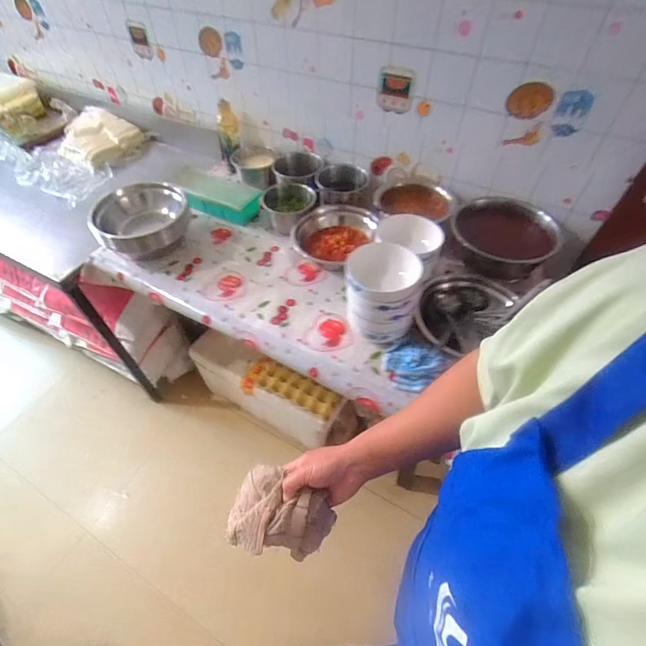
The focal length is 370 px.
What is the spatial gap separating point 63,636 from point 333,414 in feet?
3.318

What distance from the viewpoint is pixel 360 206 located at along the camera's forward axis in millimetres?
1054

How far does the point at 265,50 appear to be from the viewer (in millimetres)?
957

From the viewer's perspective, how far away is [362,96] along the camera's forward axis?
949mm

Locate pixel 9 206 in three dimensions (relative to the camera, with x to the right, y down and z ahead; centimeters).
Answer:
(-104.3, -38.7, 122.7)

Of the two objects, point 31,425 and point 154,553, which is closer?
point 154,553

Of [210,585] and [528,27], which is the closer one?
[528,27]

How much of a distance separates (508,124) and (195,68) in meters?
0.913

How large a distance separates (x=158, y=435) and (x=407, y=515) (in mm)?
999

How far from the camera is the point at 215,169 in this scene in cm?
131.0

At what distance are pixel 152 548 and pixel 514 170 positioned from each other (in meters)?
1.550

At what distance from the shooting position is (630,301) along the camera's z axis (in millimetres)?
221

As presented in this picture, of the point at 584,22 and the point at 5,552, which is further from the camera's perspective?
the point at 5,552

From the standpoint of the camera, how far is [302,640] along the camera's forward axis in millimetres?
1117

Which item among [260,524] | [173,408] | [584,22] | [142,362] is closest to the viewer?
[260,524]

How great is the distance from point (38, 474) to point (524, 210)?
183.3 centimetres

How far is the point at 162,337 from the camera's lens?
1.386 metres

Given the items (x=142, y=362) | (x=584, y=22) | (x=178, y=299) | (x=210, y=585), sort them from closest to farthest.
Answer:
(x=584, y=22)
(x=178, y=299)
(x=210, y=585)
(x=142, y=362)

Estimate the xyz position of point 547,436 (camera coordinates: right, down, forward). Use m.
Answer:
(0.136, 0.069, 0.223)

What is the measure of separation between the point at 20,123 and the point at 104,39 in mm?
493

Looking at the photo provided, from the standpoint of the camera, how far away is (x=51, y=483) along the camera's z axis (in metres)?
1.357

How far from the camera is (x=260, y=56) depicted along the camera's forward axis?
3.190 ft

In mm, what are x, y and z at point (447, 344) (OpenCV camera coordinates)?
(253, 43, 748)
